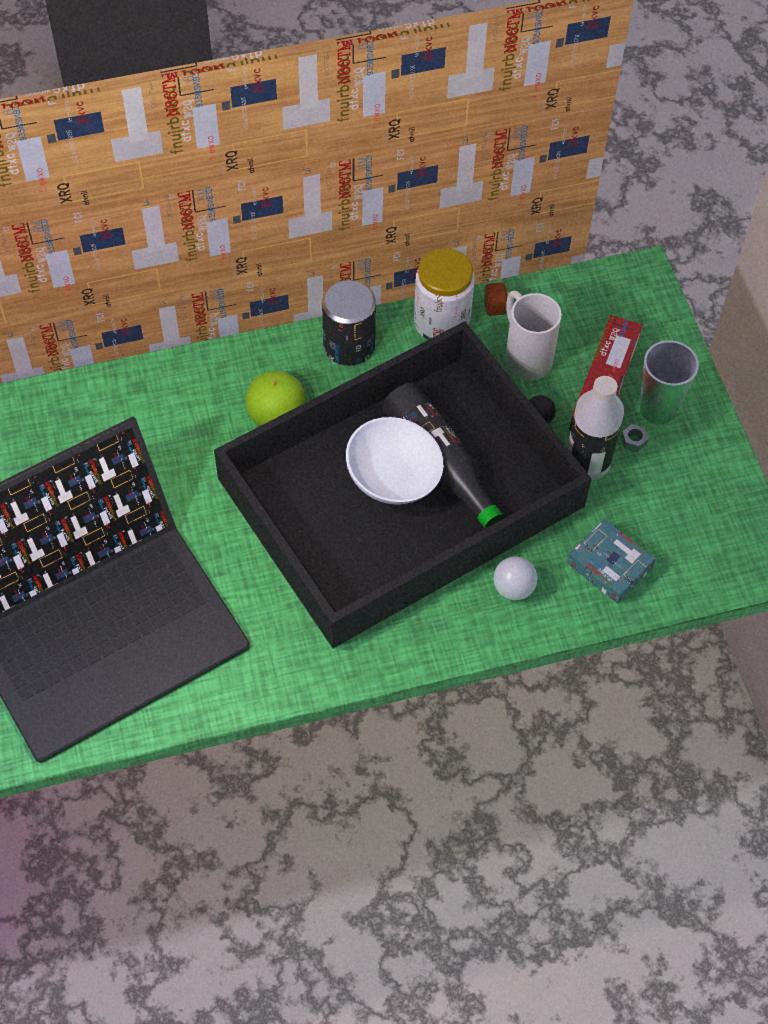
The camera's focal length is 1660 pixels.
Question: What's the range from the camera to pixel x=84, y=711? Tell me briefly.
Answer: Pixel x=84, y=711 sits about 208 cm away.

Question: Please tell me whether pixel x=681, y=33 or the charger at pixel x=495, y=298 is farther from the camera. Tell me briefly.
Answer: It would be pixel x=681, y=33.

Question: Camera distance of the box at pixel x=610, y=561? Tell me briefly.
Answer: It's about 218 cm away.

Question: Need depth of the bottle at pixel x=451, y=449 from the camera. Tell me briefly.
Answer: Estimated at 222 cm.

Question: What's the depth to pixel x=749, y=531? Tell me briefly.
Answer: About 224 cm.

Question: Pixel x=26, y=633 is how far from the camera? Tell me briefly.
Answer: It's roughly 213 cm from the lens.

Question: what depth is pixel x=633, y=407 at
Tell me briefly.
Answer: Its depth is about 233 cm.

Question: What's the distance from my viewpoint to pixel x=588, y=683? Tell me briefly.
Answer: 299 cm from the camera.

